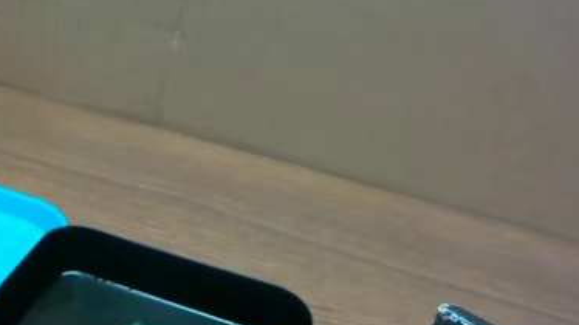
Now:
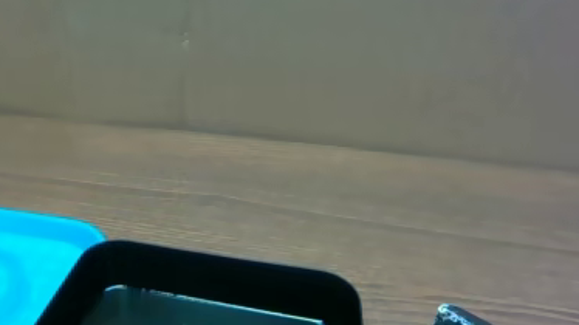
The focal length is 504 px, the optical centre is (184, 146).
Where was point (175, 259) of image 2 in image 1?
[137, 254]
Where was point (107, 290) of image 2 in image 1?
[63, 274]
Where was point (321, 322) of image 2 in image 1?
out of view
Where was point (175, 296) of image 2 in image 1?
[131, 290]
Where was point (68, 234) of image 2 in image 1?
[30, 212]
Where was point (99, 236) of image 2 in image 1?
[62, 219]
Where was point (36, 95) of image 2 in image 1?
[14, 67]
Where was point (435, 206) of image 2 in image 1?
[390, 240]
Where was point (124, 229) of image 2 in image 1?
[87, 217]
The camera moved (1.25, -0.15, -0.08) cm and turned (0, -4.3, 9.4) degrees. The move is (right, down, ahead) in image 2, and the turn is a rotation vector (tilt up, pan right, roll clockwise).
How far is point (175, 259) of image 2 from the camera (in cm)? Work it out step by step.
Same point in image 1: (137, 254)
Lens distortion: small
With the camera's turn undone = (137, 254) rotated by (0, 4.3, -9.4) degrees = (193, 257)
Parallax in x = 193 - 175 = 18 px
Pixels from centre = 193 - 184 = 9 px
Depth = (focal length * move right - pixels from centre * move ahead) / parallax = (504 * 1.25 - 9 * (-0.08)) / 18 = (630 - (-0.72)) / 18 = 630.72 / 18 = 35.0 cm
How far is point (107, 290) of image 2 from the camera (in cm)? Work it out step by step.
Same point in image 1: (63, 274)
Lens distortion: small
With the camera's turn undone = (63, 274) rotated by (0, 4.3, -9.4) degrees = (124, 287)
Parallax in x = 124 - 107 = 17 px
Pixels from centre = 124 - 184 = -60 px
Depth = (focal length * move right - pixels from centre * move ahead) / parallax = (504 * 1.25 - (-60) * (-0.08)) / 17 = (630 - 4.8) / 17 = 625.2 / 17 = 36.8 cm
